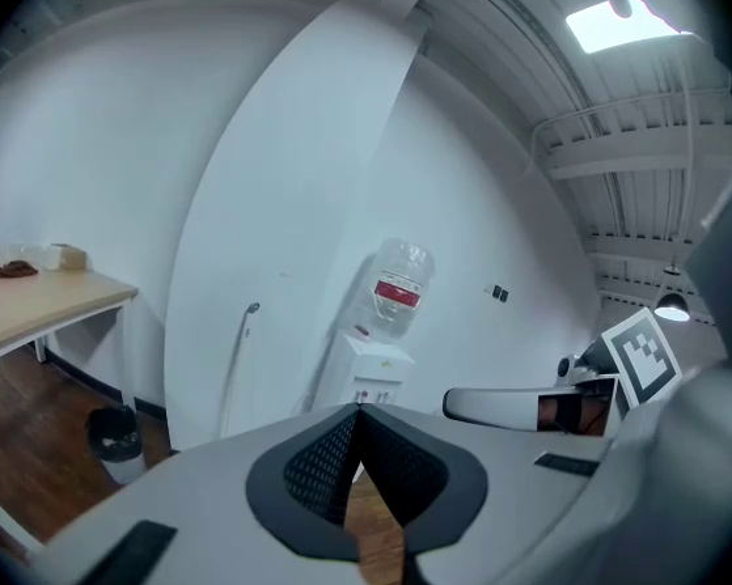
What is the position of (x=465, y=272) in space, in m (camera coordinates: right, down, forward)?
(0.683, -0.140, 1.276)

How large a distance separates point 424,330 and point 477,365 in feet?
2.520

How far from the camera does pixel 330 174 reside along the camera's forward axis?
63.6 cm

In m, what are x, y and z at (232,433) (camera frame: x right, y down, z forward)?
(-0.575, 0.600, 0.631)

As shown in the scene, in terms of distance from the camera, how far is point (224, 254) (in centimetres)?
55.5

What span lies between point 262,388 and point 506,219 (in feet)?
6.410

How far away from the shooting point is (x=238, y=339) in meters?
0.607

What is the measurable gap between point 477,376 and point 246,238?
193.2 cm

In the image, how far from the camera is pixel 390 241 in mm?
867

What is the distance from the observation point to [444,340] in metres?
1.305

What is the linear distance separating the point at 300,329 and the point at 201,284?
1.227ft

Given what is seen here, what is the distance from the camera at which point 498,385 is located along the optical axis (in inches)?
68.45

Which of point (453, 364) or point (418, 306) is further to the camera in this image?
point (453, 364)

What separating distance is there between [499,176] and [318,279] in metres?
1.641

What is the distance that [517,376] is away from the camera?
188.5 cm

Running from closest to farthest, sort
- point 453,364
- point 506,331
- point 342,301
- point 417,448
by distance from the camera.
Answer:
point 417,448, point 342,301, point 453,364, point 506,331

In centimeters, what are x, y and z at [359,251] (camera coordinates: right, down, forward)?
(-3.3, -20.3, 97.7)

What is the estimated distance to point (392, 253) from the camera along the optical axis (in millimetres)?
840

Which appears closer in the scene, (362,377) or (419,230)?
(362,377)

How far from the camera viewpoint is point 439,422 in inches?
3.19

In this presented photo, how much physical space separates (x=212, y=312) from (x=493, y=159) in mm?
2000

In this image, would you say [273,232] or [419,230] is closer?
[273,232]

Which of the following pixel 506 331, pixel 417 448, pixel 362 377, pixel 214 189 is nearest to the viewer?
pixel 417 448
